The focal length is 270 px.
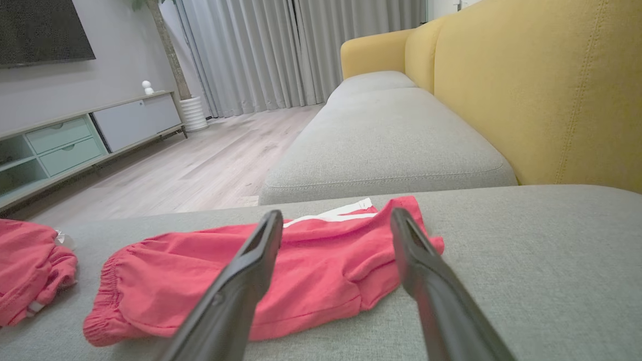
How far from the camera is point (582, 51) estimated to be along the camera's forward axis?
0.382 m

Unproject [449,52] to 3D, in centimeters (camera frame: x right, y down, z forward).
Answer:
(51.3, -51.1, 107.7)

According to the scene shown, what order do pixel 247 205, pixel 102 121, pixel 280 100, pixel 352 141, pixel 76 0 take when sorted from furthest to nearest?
pixel 280 100 > pixel 76 0 > pixel 102 121 > pixel 247 205 > pixel 352 141

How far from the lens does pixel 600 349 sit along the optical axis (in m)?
0.154

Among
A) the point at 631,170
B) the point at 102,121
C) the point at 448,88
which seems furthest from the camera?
the point at 102,121

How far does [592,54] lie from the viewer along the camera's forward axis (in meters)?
0.372

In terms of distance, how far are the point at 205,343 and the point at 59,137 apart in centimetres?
243.2

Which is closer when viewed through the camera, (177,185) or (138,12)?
(177,185)

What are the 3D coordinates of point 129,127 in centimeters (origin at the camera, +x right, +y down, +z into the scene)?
(-156.6, -43.0, 227.7)

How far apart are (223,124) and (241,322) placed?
357.3 centimetres

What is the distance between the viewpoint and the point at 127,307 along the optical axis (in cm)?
20.1

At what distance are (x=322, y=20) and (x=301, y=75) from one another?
66.7cm

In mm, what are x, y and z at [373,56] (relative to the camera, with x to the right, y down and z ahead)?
(480, -1133, 2523)

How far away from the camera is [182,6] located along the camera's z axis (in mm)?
3433

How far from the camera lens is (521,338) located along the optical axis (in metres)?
0.170

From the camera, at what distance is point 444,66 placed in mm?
1165

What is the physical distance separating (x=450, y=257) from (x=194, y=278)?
0.233m

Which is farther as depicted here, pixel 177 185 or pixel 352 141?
pixel 177 185

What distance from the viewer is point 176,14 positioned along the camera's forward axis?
11.278ft

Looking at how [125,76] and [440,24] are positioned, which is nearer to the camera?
[440,24]

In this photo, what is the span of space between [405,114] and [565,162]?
0.475m

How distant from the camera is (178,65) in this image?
3.050m

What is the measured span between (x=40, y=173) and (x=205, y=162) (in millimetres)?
965
